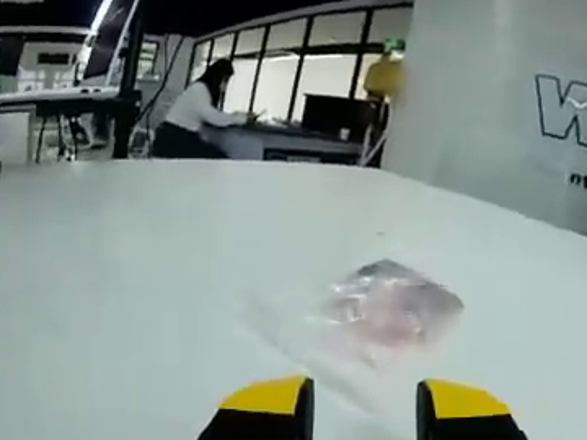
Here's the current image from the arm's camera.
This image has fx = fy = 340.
Given the spot at pixel (145, 72) and the wide white table at (92, 308), return the one closer to the camera. Answer: the wide white table at (92, 308)
Find which of the spot at pixel (343, 382) and the spot at pixel (235, 87) lies farther from the camera. Answer: the spot at pixel (235, 87)
What distance separates the spot at pixel (255, 414) from the wide white table at (92, 308)? Roughly is fine. Answer: 15 cm
So which is further, the spot at pixel (255, 414) or the spot at pixel (472, 326)? Answer: the spot at pixel (472, 326)
